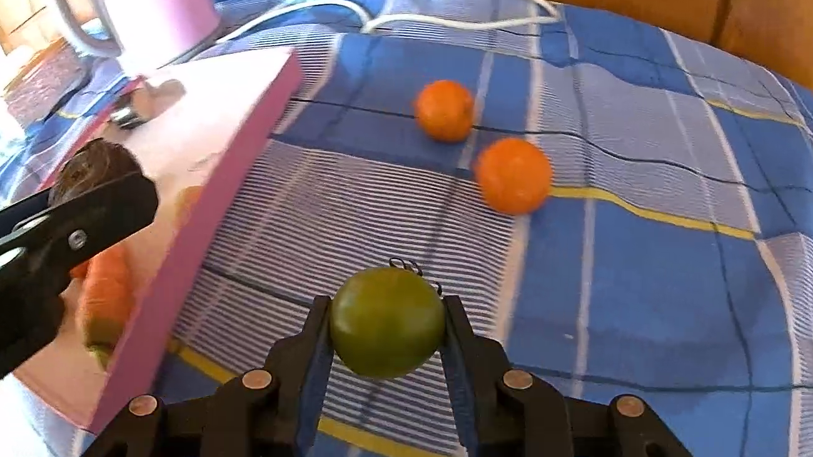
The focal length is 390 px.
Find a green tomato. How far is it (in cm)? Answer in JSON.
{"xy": [388, 321], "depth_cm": 9.8}
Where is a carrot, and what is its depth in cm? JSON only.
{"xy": [104, 309], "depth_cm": 14.2}
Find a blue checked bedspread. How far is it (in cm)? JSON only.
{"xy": [705, 262], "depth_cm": 15.7}
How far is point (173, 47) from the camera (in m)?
0.368
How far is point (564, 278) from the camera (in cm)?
16.9
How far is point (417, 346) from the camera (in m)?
0.099
